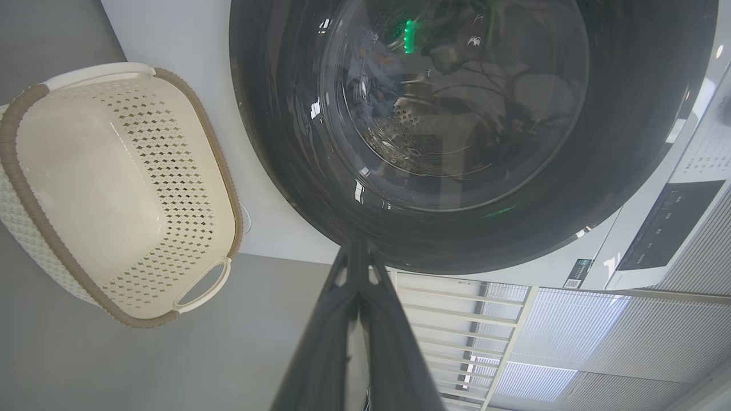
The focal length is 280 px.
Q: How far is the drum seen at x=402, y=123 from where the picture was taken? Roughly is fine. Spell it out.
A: thirty-six centimetres
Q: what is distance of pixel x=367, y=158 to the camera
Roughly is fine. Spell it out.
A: thirty-nine centimetres
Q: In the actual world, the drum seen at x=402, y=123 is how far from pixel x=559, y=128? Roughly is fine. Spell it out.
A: eighteen centimetres
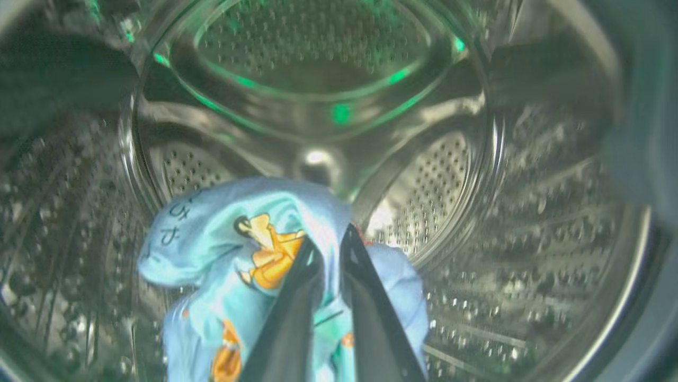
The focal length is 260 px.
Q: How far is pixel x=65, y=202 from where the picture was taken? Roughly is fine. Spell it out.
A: eighteen centimetres
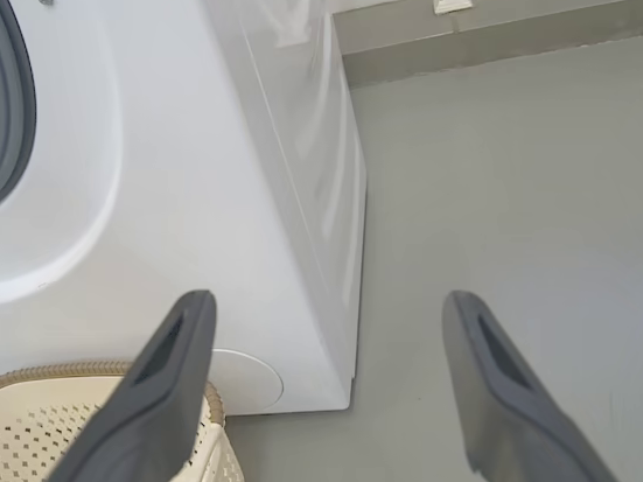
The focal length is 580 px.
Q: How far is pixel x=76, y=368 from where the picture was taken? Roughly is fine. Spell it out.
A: fifty-one centimetres
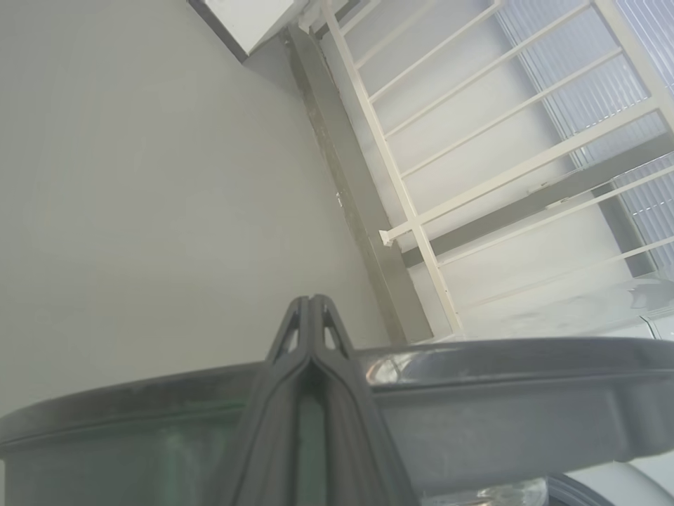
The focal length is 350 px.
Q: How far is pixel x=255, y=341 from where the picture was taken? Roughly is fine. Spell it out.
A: seventy-three centimetres
